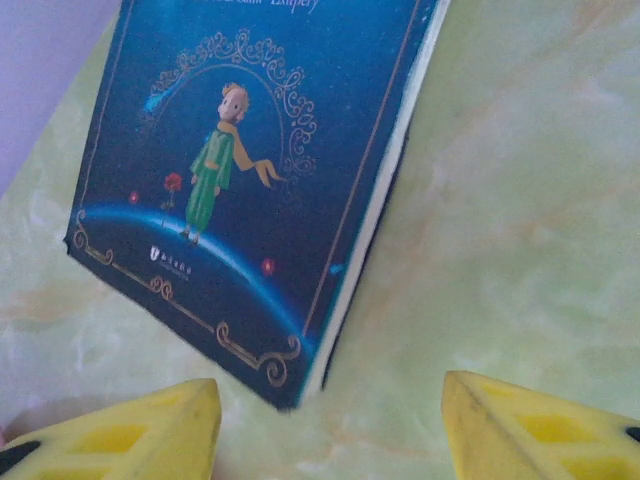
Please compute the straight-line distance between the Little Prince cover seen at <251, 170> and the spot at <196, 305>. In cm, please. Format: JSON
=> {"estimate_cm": 5.3}
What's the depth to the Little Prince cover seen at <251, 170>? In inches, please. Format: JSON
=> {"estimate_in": 5.3}
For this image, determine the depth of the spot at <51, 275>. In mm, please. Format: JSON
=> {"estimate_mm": 205}
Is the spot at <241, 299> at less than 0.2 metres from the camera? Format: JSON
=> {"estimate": true}
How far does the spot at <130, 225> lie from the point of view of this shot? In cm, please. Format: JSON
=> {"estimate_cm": 16.2}
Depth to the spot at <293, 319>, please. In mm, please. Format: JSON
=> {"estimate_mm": 120}
